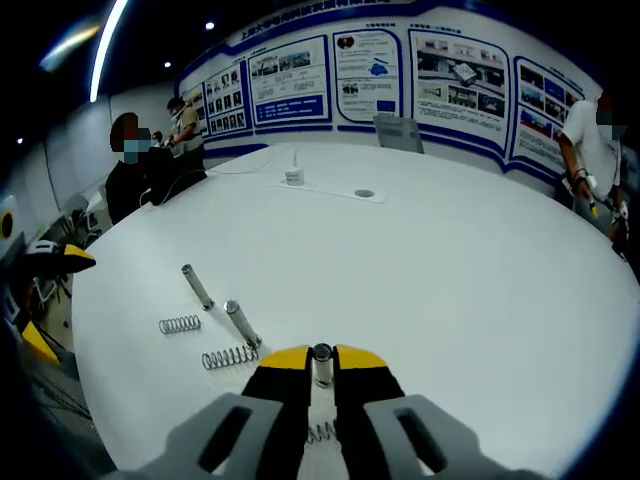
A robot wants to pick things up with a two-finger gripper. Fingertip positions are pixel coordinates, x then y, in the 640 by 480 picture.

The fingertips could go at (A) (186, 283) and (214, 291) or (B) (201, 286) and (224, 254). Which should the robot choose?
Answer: A

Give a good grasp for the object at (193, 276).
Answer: [[181, 301], [214, 277]]

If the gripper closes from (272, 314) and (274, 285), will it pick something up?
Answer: No

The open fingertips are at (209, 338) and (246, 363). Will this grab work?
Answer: No

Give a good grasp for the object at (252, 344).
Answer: [[241, 344], [248, 311]]

